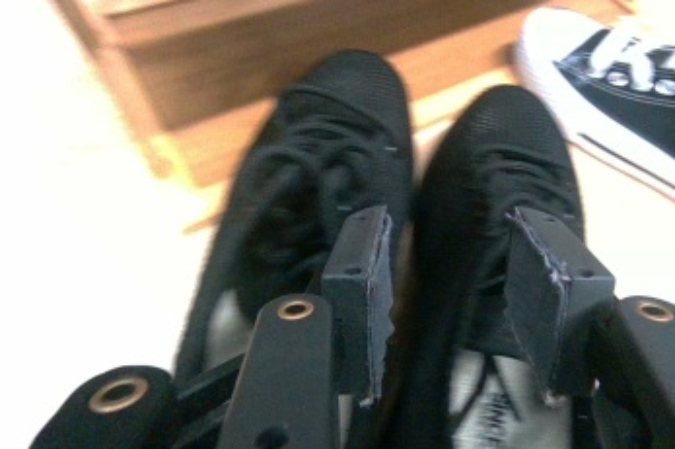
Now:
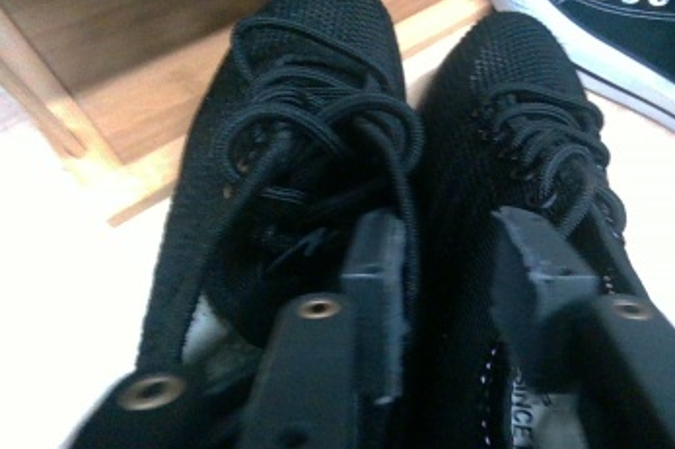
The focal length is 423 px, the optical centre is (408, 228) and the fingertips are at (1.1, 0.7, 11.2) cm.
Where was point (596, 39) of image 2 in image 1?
[609, 119]
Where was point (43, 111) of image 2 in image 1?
[145, 142]
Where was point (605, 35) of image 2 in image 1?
[618, 116]
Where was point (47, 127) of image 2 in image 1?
[146, 153]
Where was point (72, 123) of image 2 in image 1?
[164, 153]
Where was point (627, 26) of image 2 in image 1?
[638, 110]
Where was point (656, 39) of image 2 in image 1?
[664, 123]
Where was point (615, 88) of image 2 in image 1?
[627, 162]
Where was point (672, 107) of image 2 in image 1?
out of view
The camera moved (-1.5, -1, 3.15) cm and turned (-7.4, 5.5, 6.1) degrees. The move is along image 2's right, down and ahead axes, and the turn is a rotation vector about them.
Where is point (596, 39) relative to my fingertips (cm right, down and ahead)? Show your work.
Match in image 1: (609, 119)
Lens distortion: small
Corrected for the turn = (609, 119) rotated by (7.4, -5.5, -6.1) degrees = (554, 45)
Parallax in x = 554 - 596 = -42 px
Pixels from centre = 554 - 408 = 146 px
Depth = (focal length · move right - pixels from centre · move ahead) / parallax = (423 · (-1.5) - 146 · 3.15) / (-42) = (-634.5 - 459.9) / (-42) = -1094.4 / (-42) = 26.1 cm
Right of the camera ≈ 11.7 cm
Down from the camera ≈ -11.8 cm
From the fingertips = (right, down, depth) - fingertips = (11.7, -11.8, 26.1) - (1.1, 0.7, 11.2) = (10.6, -12.5, 14.9) cm
If I closed now, would that point be between the fingertips? no
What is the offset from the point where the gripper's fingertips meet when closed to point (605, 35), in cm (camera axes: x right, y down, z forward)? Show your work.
Match in image 1: (618, 116)
Lens distortion: small
Corrected for the turn = (618, 116) rotated by (7.4, -5.5, -6.1) degrees = (562, 41)
Parallax in x = 562 - 605 = -43 px
Pixels from centre = 562 - 408 = 154 px
Depth = (focal length · move right - pixels from centre · move ahead) / parallax = (423 · (-1.5) - 154 · 3.15) / (-43) = (-634.5 - 485.1) / (-43) = -1119.6 / (-43) = 26.0 cm
Right of the camera ≈ 12.3 cm
Down from the camera ≈ -12.0 cm
From the fingertips = (right, down, depth) - fingertips = (12.3, -12.0, 26.0) - (1.1, 0.7, 11.2) = (11.2, -12.7, 14.8) cm
If I closed now, would that point be between the fingertips? no
